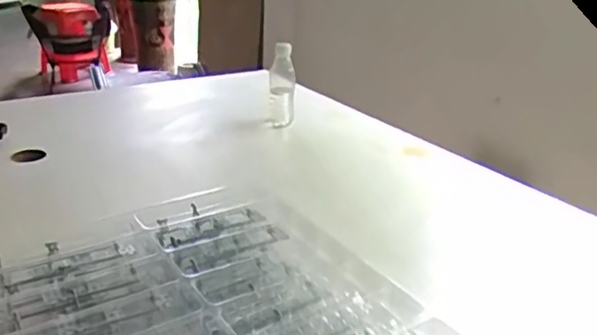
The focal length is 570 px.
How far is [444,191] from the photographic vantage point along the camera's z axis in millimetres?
1021

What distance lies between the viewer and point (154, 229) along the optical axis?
620 mm

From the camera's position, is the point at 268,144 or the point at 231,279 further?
the point at 268,144

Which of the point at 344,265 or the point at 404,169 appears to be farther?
the point at 404,169

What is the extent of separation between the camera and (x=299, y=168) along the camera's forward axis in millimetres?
1083

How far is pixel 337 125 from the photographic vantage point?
3.693 feet

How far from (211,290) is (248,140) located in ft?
1.876

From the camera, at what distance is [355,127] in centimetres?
110.7

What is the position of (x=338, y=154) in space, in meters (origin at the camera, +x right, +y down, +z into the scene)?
(0.076, -0.024, 1.083)

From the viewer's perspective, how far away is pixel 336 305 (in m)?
0.569

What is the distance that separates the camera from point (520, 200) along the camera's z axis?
1.001m

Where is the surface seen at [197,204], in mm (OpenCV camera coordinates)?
(-122, 44, 687)

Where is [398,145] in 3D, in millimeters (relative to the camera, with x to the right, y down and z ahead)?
(193, -42, 1093)

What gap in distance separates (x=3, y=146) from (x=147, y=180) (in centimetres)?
25.8

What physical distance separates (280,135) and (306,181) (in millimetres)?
126

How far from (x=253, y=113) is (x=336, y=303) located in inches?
36.17

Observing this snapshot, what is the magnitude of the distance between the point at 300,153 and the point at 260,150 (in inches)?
3.09

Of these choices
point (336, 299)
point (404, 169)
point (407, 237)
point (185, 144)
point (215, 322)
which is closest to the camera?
point (215, 322)

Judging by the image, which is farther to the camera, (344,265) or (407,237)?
(407,237)

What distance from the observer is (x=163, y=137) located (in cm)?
117.4

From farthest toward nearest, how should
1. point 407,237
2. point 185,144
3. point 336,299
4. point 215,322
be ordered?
point 185,144 → point 407,237 → point 336,299 → point 215,322

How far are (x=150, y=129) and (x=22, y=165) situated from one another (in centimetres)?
25.9

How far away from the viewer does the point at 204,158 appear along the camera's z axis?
42.25 inches
